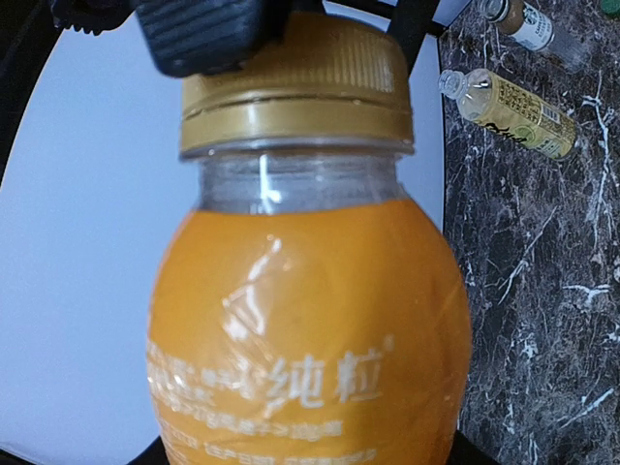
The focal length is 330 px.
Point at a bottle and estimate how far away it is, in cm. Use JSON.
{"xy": [311, 333], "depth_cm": 4.6}
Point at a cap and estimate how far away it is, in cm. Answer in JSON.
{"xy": [332, 82], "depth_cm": 5.1}
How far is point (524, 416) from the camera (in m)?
0.326
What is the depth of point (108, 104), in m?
0.564
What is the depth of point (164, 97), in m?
0.588
